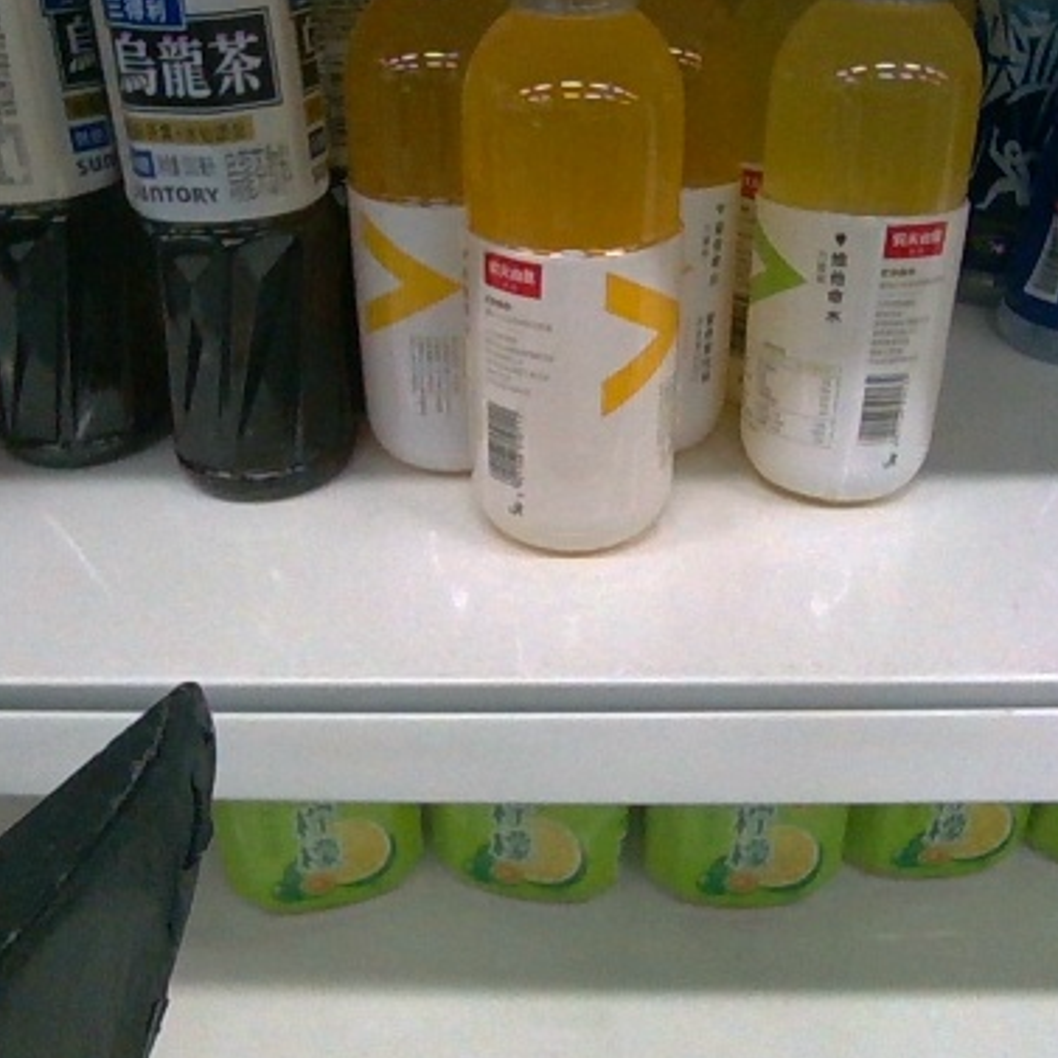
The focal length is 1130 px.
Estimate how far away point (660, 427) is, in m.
0.348
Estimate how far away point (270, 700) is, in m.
0.314
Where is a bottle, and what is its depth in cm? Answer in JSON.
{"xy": [571, 96], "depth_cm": 29.5}
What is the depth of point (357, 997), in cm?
51.2
